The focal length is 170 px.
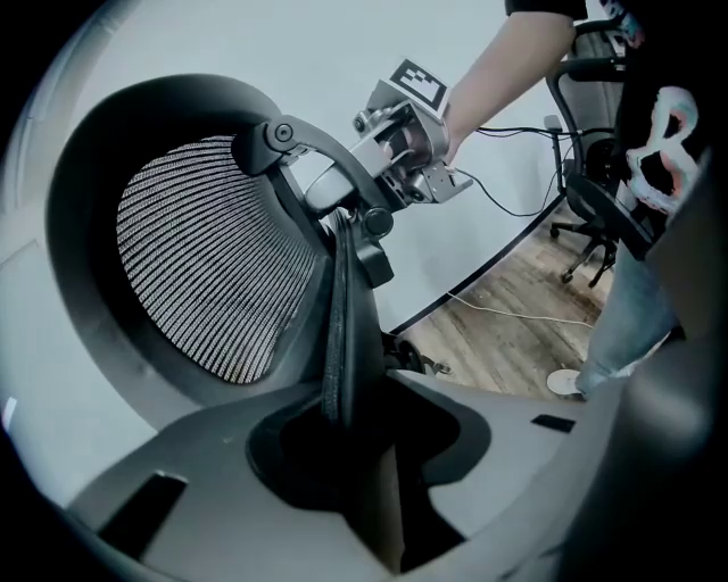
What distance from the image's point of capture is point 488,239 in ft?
2.835

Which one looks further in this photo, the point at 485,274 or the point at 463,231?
the point at 485,274

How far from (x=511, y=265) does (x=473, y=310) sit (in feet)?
1.304

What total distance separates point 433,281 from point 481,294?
0.318 meters

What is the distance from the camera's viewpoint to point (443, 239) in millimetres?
816

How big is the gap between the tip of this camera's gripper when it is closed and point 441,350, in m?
0.946

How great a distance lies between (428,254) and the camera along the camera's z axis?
2.792 ft

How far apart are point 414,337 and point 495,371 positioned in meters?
0.506

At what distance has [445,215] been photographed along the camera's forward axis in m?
0.745

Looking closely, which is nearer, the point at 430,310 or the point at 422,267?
the point at 422,267

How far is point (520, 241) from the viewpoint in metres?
0.898

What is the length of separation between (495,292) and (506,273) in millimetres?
158

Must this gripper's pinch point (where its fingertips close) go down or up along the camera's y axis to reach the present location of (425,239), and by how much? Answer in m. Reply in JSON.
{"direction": "up", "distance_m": 0.298}

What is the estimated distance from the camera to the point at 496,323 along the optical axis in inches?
30.62

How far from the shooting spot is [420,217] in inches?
28.84

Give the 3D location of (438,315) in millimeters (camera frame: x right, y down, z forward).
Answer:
(480, 171, 1035)

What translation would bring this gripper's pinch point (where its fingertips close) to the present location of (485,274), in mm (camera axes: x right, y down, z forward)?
(779, -145, 861)

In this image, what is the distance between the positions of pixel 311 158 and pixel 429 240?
0.633m

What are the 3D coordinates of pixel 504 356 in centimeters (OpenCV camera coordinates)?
(68.9, 33.1, 66.6)

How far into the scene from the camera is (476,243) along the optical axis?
0.866m

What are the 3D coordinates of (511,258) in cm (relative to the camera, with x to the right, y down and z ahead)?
(95.7, -19.5, 89.9)

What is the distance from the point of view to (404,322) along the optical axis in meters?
1.101

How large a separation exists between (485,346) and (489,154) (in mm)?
971
